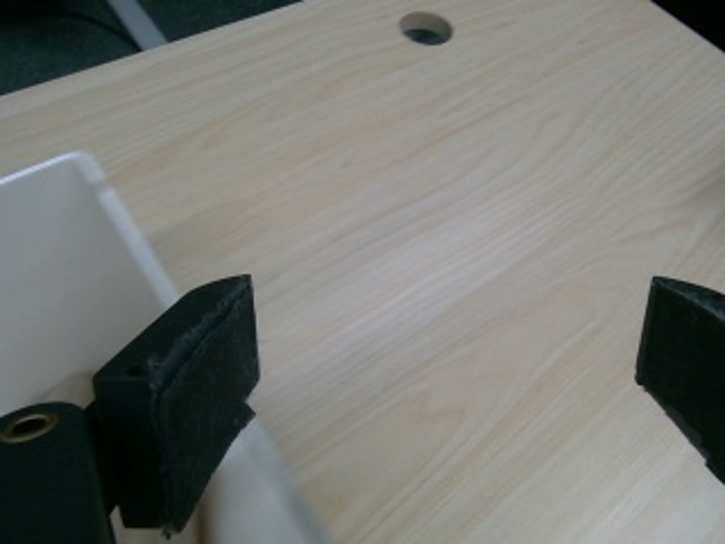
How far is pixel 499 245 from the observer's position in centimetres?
33.3

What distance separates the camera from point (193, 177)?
1.137ft

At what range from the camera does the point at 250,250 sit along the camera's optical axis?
0.321 metres

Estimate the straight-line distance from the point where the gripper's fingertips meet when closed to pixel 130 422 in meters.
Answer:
0.069

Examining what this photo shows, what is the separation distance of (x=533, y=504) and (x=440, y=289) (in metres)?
0.134

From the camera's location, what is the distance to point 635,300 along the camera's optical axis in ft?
1.038

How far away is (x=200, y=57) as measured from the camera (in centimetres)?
40.5

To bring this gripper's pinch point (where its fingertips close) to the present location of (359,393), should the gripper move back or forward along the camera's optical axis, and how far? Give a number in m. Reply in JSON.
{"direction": "forward", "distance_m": 0.167}

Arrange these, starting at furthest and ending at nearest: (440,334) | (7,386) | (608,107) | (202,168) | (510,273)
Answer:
(608,107)
(202,168)
(510,273)
(440,334)
(7,386)

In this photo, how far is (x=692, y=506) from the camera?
25.4 cm

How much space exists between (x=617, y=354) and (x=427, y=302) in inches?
4.91

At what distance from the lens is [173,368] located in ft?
0.223

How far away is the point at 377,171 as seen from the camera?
358mm

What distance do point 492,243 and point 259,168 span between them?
0.563 feet

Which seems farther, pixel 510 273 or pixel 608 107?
pixel 608 107

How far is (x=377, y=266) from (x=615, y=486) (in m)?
0.188

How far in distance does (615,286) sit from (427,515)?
7.64 inches

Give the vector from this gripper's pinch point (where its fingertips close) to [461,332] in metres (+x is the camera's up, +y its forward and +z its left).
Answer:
(-0.030, 0.188, -0.042)

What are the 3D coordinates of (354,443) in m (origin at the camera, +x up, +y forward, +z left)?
(-0.092, 0.266, 0.004)

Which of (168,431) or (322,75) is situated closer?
(168,431)

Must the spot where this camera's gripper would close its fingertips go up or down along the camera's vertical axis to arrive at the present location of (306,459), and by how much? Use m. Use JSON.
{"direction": "down", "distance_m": 0.091}

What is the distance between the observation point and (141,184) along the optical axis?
34.2 cm

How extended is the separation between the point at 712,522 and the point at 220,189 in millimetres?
358

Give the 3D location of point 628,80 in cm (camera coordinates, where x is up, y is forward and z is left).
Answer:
(17.6, 43.0, -24.5)

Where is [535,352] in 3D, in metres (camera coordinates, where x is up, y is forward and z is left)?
(-0.050, 0.295, -0.107)

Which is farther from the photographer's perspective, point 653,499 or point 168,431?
point 653,499

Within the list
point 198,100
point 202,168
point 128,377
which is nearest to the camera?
point 128,377
